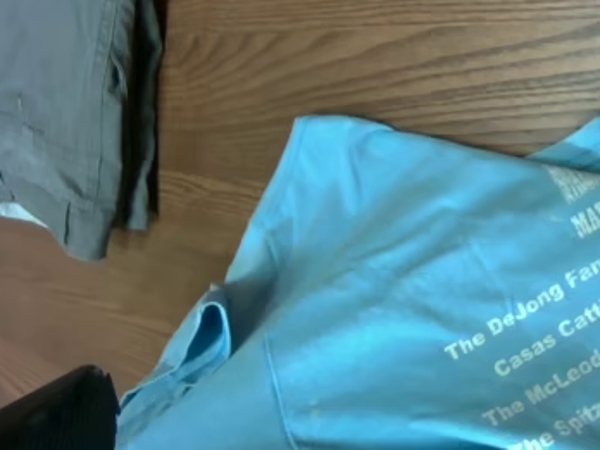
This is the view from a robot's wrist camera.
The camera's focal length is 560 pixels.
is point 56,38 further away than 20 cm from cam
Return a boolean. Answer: True
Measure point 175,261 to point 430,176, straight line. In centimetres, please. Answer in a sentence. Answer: From point 175,261 to point 430,176 it is 30.3 cm.
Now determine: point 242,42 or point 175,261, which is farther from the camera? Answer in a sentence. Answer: Of point 242,42 and point 175,261, the one sitting further away is point 175,261.
